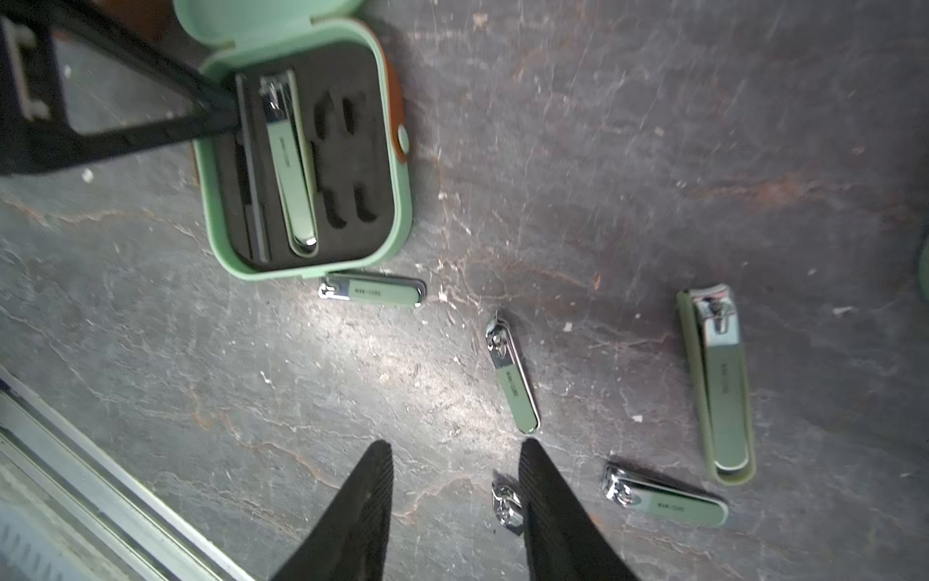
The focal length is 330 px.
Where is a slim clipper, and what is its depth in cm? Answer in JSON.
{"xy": [372, 293], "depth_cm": 17.9}
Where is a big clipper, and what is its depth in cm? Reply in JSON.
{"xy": [720, 383], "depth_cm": 14.6}
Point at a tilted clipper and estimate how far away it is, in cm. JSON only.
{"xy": [512, 378], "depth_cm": 17.0}
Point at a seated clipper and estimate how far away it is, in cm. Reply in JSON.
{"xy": [290, 166], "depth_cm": 17.6}
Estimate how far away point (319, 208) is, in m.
0.17
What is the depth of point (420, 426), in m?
0.18
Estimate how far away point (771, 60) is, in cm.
14.1
